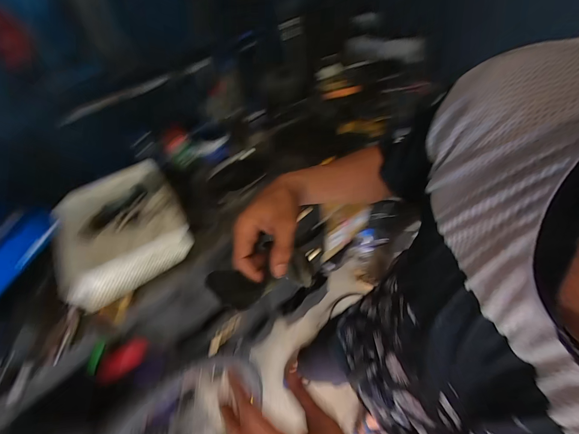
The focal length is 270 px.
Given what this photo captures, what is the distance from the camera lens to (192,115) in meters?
0.891

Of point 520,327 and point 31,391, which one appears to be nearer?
point 520,327

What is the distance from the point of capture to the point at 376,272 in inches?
58.52

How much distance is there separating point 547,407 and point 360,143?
0.831 meters

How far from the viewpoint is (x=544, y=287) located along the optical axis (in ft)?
0.555

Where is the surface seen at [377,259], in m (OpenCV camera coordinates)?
(0.483, 0.235, 1.513)

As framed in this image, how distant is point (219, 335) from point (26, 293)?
49.8 centimetres

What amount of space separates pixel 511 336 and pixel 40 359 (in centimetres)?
79.1

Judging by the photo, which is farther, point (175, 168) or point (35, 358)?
point (175, 168)

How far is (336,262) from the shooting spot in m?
1.482

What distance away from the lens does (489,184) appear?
0.684 feet

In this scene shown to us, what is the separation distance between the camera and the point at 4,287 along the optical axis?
0.551m

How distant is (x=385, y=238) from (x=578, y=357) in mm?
1448

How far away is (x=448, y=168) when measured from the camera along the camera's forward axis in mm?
251

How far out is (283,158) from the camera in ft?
2.884

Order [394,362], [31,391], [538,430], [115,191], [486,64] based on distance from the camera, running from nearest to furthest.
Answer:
1. [538,430]
2. [486,64]
3. [394,362]
4. [31,391]
5. [115,191]

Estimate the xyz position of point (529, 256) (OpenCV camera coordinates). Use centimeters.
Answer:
(15.3, 2.5, 17.5)

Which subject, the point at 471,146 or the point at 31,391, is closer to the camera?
the point at 471,146

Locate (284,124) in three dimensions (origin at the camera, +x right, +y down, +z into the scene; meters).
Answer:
(-0.019, -0.336, 1.002)

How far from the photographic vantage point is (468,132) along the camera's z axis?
232mm

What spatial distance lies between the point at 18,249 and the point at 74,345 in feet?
0.773

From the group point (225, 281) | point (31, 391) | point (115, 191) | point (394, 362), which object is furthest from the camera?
point (115, 191)

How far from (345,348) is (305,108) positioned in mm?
795
